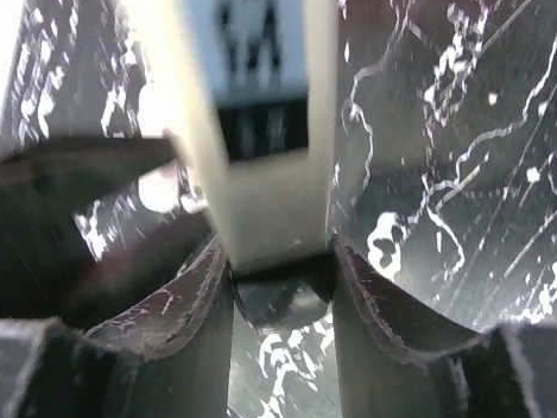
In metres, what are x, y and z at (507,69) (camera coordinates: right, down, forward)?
(0.130, -0.079, 0.255)

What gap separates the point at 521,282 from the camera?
0.835 ft

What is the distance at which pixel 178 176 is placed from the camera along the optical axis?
1.201 ft

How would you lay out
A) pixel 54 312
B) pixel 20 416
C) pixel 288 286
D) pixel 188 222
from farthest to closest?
pixel 188 222 → pixel 54 312 → pixel 288 286 → pixel 20 416

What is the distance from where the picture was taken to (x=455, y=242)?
27.5 centimetres

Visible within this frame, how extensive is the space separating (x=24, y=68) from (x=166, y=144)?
0.484m

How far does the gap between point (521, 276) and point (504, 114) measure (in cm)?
9.1

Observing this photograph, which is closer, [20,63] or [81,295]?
[81,295]

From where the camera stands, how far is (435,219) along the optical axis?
28.2 centimetres

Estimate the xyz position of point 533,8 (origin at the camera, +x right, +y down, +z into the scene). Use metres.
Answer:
(0.141, -0.110, 0.246)

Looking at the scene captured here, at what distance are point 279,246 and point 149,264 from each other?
7.1 centimetres

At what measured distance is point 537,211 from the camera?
9.80 inches

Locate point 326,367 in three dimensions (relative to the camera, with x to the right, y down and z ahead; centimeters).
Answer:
(0.7, 2.2, 6.7)

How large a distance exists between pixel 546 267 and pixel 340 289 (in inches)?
7.88

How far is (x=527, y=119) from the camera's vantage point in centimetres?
25.0

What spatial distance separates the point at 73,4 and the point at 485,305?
1.656 feet

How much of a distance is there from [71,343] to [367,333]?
2.00 inches

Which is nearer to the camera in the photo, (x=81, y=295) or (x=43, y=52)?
(x=81, y=295)

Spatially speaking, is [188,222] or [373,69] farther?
[373,69]

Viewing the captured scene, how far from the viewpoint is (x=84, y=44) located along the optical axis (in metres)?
0.492

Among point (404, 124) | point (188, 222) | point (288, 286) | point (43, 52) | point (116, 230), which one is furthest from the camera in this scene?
point (43, 52)

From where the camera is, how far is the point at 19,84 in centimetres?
57.6

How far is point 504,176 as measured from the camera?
0.258 metres
